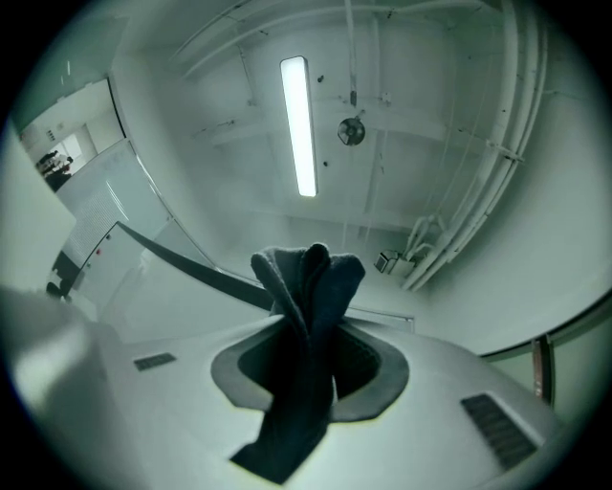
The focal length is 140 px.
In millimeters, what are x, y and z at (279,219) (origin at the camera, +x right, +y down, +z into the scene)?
(-692, -560, 3012)

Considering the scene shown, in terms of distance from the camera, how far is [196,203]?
6.296ft

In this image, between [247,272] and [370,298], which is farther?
[247,272]

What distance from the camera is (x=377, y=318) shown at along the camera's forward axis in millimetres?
1774

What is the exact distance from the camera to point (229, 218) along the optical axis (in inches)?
103.59

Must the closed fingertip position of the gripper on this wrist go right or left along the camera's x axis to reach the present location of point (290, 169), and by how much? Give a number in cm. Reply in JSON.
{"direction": "left", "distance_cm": 33.1}

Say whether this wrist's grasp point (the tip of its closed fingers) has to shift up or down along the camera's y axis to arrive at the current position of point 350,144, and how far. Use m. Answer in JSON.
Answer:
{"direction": "up", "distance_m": 0.758}

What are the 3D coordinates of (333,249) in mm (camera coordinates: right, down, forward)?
(367, 60, 2481)

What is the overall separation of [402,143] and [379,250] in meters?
1.647

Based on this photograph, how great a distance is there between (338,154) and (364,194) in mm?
689

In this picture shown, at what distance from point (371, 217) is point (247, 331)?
235.5 centimetres

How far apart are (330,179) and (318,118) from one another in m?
0.848

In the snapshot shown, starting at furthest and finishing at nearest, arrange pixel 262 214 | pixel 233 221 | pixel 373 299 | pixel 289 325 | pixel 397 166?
pixel 262 214
pixel 233 221
pixel 373 299
pixel 397 166
pixel 289 325

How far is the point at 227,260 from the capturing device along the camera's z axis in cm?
258.8

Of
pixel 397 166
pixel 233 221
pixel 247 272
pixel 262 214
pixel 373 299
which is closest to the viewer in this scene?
pixel 397 166

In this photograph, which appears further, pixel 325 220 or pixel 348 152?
pixel 325 220

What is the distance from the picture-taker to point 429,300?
5.810 ft

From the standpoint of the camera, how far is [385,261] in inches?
78.61

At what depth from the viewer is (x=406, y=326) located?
1.619m

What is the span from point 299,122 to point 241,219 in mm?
2552

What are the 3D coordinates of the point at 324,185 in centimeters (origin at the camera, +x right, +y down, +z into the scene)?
(19.3, -93.5, 212.1)

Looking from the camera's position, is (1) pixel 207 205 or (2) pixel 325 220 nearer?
(1) pixel 207 205

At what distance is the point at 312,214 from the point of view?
263.9 centimetres

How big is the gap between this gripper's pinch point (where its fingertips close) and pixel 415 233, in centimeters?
205.7

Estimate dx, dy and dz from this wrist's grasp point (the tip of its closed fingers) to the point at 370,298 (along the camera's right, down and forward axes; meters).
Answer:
(0.861, 0.712, 1.857)

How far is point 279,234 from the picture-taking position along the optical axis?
2.783 m

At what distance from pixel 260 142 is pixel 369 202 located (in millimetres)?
1881
